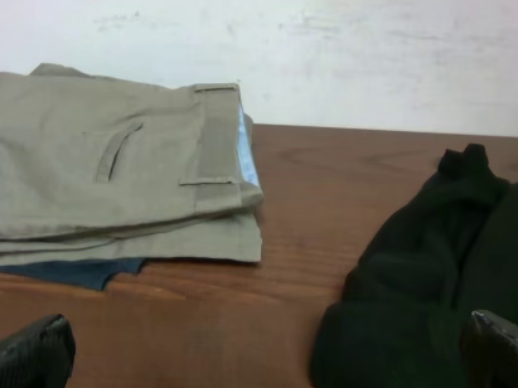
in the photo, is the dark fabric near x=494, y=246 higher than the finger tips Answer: Yes
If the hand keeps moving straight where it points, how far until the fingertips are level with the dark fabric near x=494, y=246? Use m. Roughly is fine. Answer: Roughly 0.23 metres
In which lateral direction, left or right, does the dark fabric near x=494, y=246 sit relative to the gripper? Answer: Right
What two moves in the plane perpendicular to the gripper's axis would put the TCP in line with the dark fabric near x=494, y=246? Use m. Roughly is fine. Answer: 0.20 metres right, 0.13 metres down
